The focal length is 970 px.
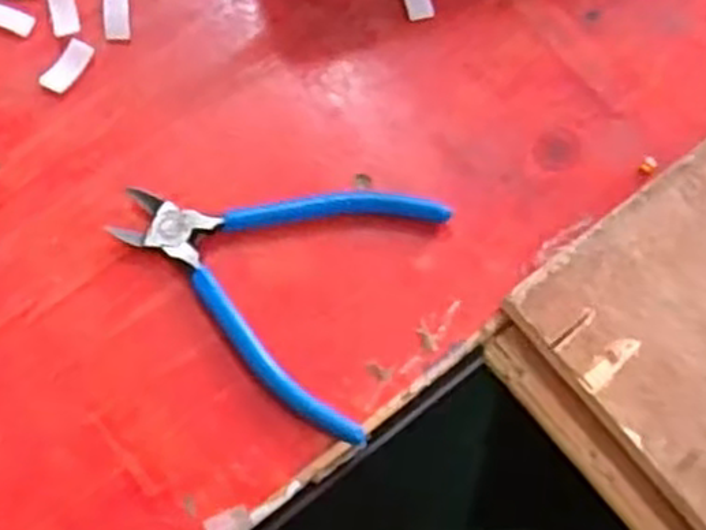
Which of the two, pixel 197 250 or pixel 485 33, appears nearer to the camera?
pixel 197 250

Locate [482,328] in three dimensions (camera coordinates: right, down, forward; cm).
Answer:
(6.0, 2.9, 44.8)

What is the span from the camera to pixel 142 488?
0.414 m

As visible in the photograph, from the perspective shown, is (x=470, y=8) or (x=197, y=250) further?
(x=470, y=8)

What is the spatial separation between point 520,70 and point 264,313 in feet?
0.601

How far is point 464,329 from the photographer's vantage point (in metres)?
0.446

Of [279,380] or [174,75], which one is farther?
[174,75]

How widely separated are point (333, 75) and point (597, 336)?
186mm

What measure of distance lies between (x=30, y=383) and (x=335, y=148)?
0.179 m

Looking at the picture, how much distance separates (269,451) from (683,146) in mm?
250

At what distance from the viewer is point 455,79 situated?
1.614 ft

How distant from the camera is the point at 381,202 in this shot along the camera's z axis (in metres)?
0.463

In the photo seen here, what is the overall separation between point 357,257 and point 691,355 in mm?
158

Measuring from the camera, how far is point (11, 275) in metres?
0.452

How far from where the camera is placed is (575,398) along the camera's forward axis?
1.420ft

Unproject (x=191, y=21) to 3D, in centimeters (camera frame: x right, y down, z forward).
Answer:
(-8.3, -12.6, 50.4)

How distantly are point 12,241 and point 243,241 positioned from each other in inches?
4.25

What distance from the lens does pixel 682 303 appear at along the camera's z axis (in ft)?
1.435

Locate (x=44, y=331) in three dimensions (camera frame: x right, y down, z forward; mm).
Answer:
(-138, 30, 438)

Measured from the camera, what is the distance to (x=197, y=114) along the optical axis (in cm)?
48.5

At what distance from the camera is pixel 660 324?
17.10 inches
